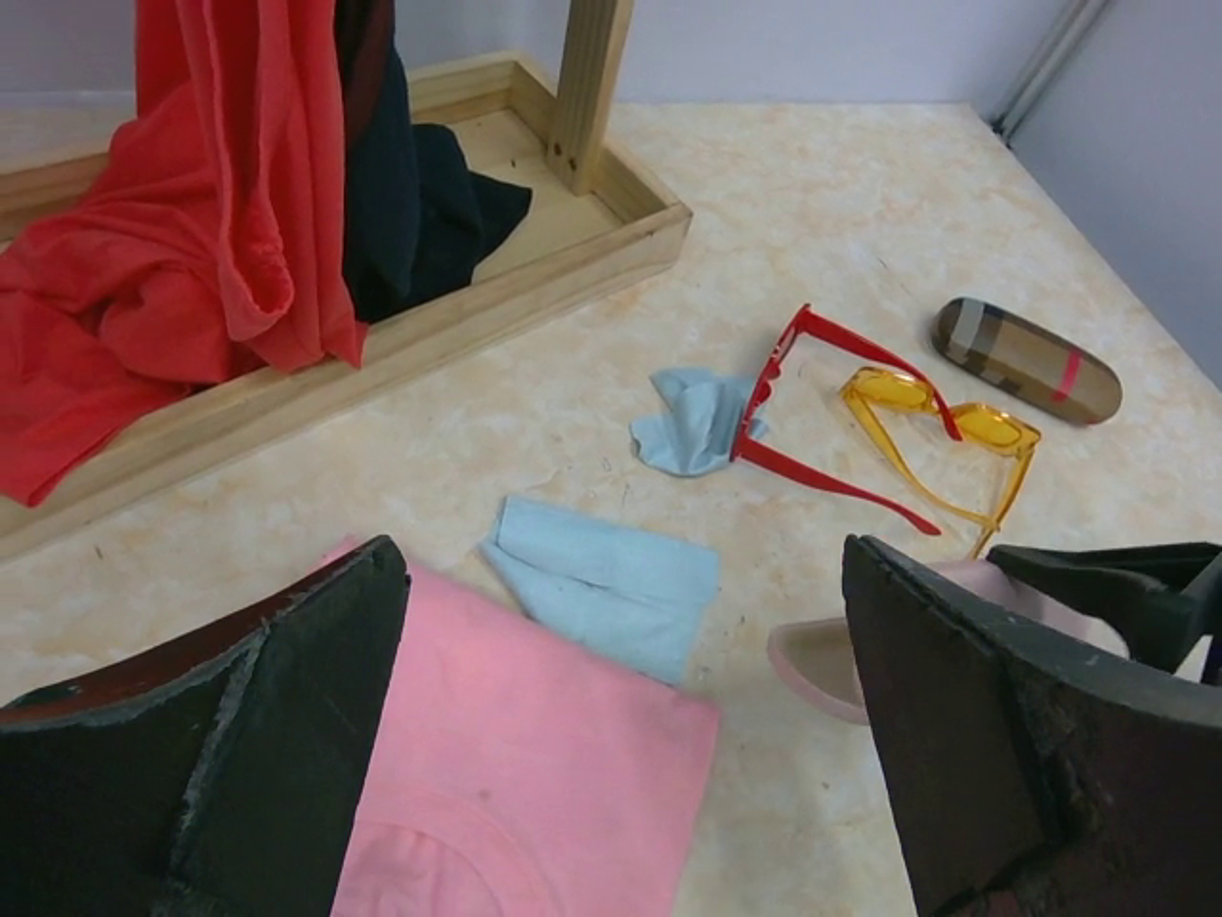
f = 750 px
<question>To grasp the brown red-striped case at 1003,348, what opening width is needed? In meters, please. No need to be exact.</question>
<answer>0.06 meters.</answer>
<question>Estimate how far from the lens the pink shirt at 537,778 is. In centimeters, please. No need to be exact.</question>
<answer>36 centimeters.</answer>
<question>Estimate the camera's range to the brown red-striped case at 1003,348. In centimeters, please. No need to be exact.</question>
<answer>59 centimeters.</answer>
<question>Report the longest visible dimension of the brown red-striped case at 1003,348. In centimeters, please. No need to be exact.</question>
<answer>16 centimeters.</answer>
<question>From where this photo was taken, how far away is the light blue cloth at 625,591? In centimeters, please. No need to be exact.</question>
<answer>44 centimeters.</answer>
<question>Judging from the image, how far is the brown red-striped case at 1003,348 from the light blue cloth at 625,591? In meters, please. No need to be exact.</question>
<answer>0.38 meters.</answer>
